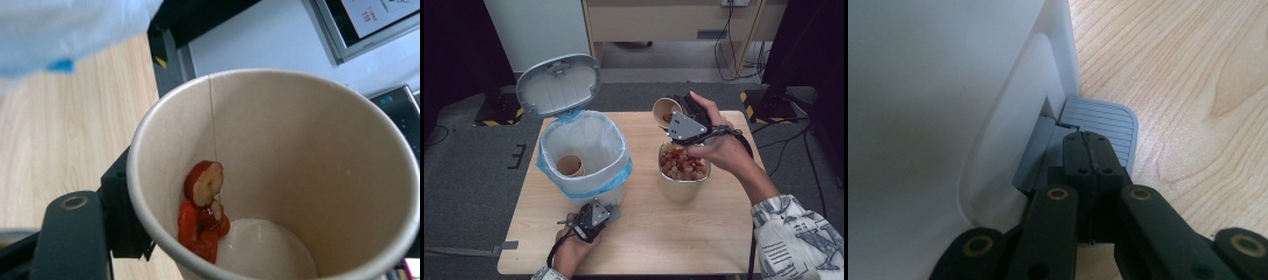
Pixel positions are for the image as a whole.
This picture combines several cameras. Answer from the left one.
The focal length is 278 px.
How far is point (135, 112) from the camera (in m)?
0.480
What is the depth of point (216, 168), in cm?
11.5
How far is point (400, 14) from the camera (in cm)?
126.1
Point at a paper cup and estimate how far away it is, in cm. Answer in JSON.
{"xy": [276, 171], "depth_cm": 12.9}
